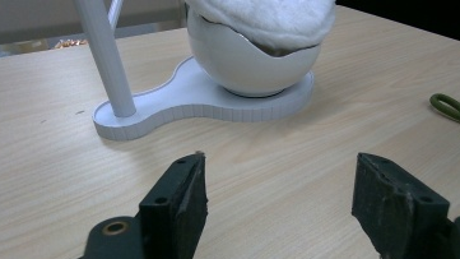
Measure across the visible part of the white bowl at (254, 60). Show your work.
Physical span ≈ 11.1 cm
Edge pixels: (189, 45), (303, 76)
Span in pixels = √((303 - 189)² + (76 - 45)²) = 118 px
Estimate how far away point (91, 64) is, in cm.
36.9
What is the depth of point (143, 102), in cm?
27.4
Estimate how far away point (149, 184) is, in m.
0.211
